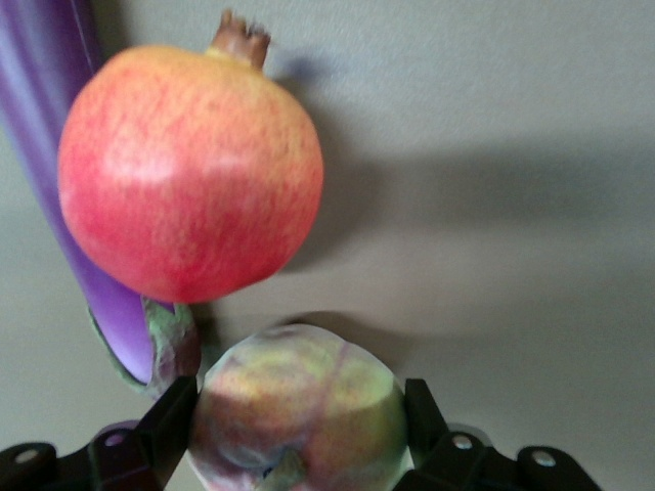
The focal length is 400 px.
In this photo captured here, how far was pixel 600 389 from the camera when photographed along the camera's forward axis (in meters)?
0.158

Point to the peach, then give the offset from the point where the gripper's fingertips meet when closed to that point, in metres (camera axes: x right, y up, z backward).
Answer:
[299,407], offset (0.001, 0.007, 0.035)

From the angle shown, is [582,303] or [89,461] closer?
[89,461]

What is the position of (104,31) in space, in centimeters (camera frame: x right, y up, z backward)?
(-9.1, 8.8, -15.9)

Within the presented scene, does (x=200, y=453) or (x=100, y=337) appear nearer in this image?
(x=200, y=453)

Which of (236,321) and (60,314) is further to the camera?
(60,314)

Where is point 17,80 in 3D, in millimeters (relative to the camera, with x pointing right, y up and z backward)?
(-107, 57, -135)

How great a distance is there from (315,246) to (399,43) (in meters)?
0.082

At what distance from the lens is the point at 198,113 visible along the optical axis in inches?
3.74

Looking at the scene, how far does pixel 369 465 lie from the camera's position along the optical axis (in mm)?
126

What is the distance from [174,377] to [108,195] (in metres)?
0.099

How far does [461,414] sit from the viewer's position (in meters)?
0.175

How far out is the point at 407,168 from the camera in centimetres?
15.0

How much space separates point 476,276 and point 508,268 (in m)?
0.012

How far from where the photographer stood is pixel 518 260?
15.1 centimetres

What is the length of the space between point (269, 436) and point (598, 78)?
0.158 m

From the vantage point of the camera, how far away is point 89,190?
10.0 centimetres

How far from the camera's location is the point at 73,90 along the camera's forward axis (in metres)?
0.140
